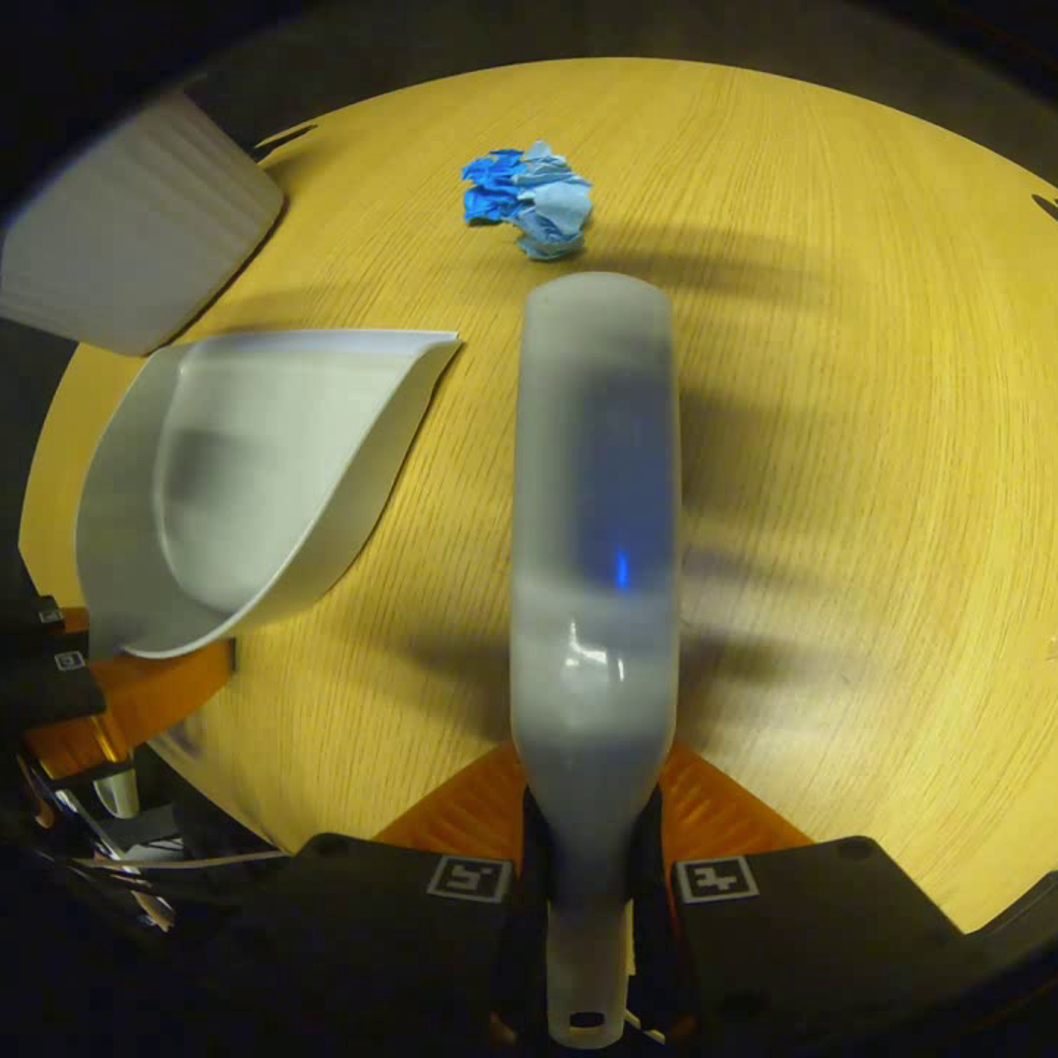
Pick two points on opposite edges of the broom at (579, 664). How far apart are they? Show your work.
Real span ≈ 3.5 cm
Edges: (512, 664), (679, 664)
Span in the image = 679 − 512 = 167 px
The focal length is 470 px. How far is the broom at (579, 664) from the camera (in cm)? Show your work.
Distance = focal length × real span / span in the image = 470 × 3.5 / 167 = 9.9 cm
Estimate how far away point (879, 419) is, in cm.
13.4
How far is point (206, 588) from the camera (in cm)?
17.2
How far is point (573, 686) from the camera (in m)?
0.090
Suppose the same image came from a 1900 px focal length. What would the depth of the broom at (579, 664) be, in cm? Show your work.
Distance = focal length × real span / span in the image = 1900 × 3.5 / 167 = 39.8 cm
